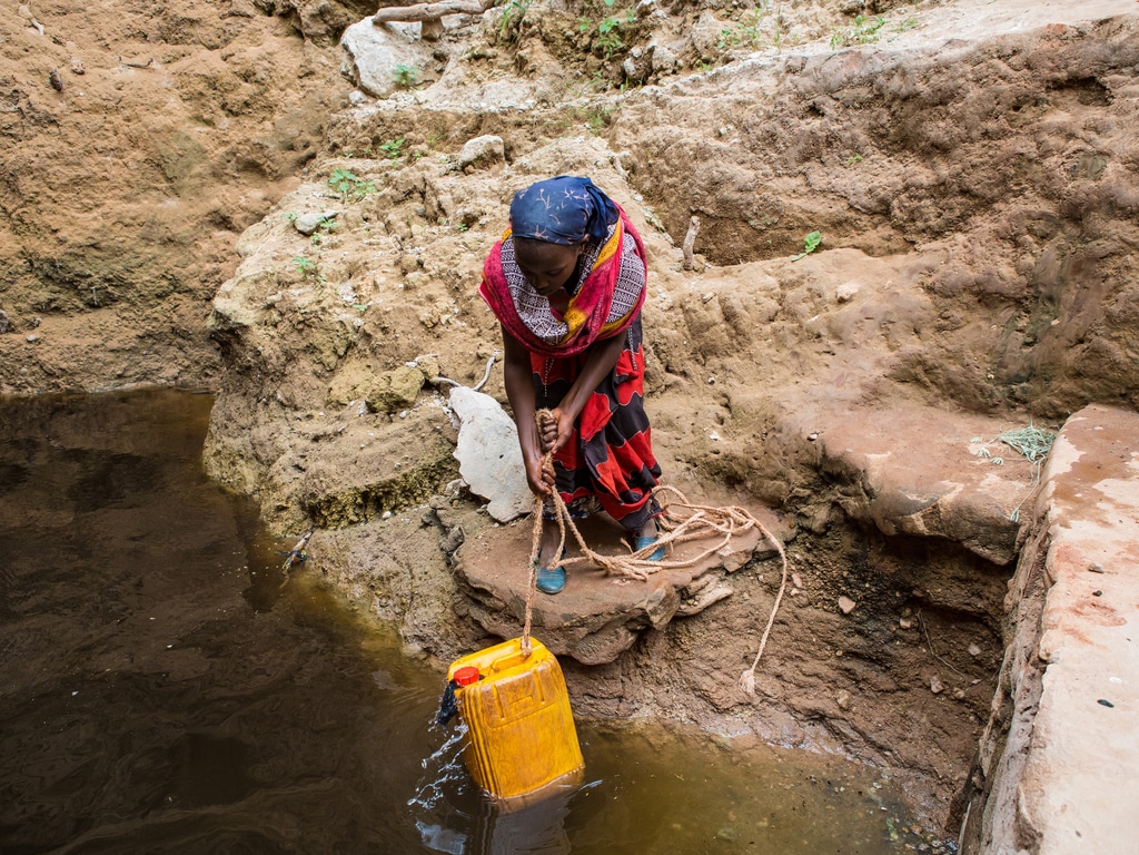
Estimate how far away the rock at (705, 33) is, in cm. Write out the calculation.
Edge pixels: (710, 11), (703, 59)
Actual size ≈ 29.0 cm
Apparent size = √((710 − 703)² + (59 − 11)²) = 49 px
Focal length ≈ 780 px
Distance from the camera = focal length × actual size ÷ apparent size = 780 × 29.0 ÷ 49 = 461.6 cm
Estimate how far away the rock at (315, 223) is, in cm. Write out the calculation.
Edge pixels: (299, 233), (331, 209)
Actual size ≈ 27.0 cm
Apparent size = √((331 − 299)² + (233 − 209)²) = 40 px
Distance from the camera = focal length × actual size ÷ apparent size = 780 × 27.0 ÷ 40 = 526.5 cm
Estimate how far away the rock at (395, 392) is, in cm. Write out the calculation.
Edge pixels: (365, 399), (425, 379)
Actual size ≈ 34.1 cm
Apparent size = √((425 − 365)² + (399 − 379)²) = 63 px
Distance from the camera = focal length × actual size ÷ apparent size = 780 × 34.1 ÷ 63 = 422.2 cm
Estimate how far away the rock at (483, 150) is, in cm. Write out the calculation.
Edge pixels: (458, 155), (504, 155)
Actual size ≈ 29.9 cm
Apparent size = 504 − 458 = 46 px
Distance from the camera = focal length × actual size ÷ apparent size = 780 × 29.9 ÷ 46 = 507.0 cm
